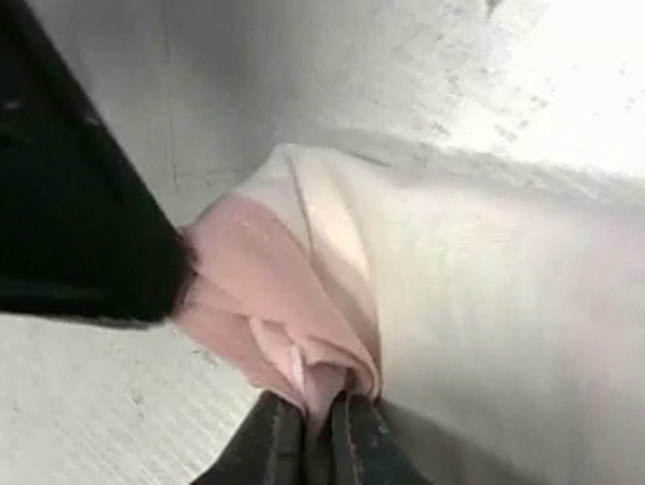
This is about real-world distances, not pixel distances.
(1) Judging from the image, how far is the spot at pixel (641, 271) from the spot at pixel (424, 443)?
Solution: Around 4.3 cm, point to point.
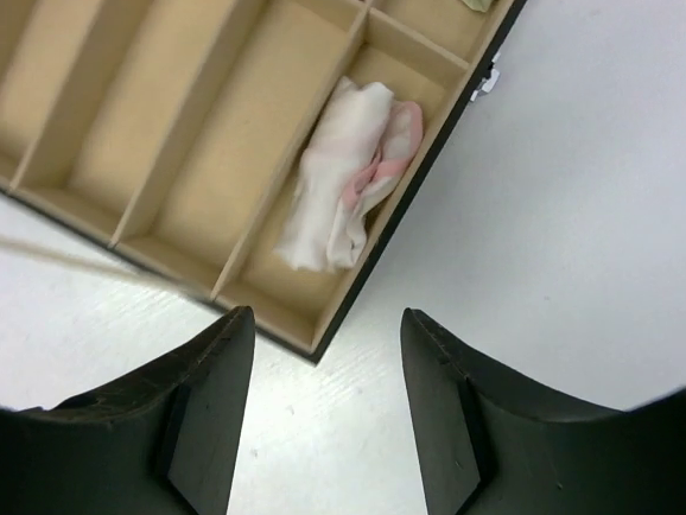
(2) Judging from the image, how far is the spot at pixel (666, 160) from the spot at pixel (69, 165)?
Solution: Around 35.0 cm, point to point.
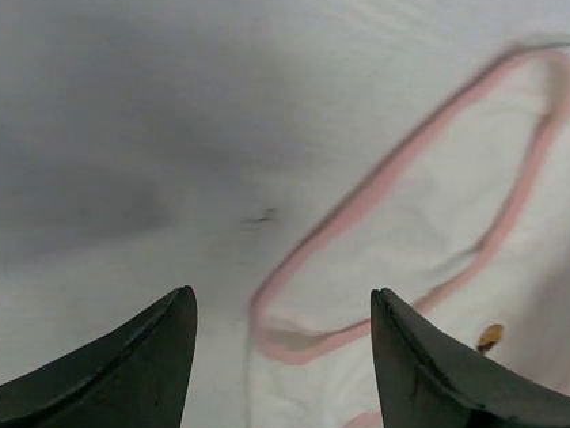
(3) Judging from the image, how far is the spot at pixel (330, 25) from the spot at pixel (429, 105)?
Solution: Around 5.6 cm, point to point.
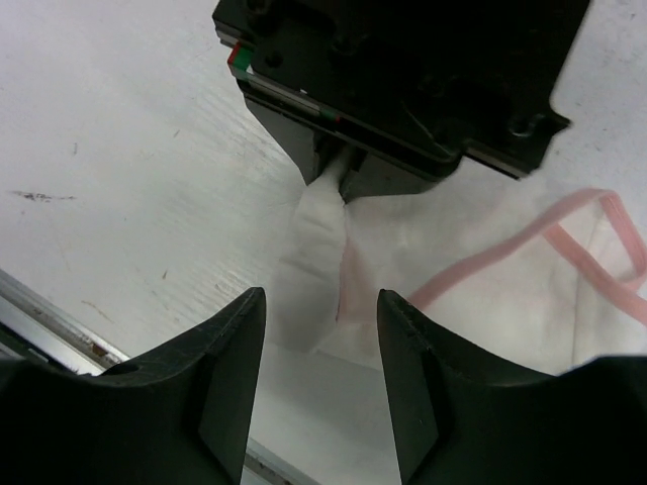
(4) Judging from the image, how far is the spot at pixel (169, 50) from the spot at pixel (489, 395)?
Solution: Around 19.6 cm, point to point.
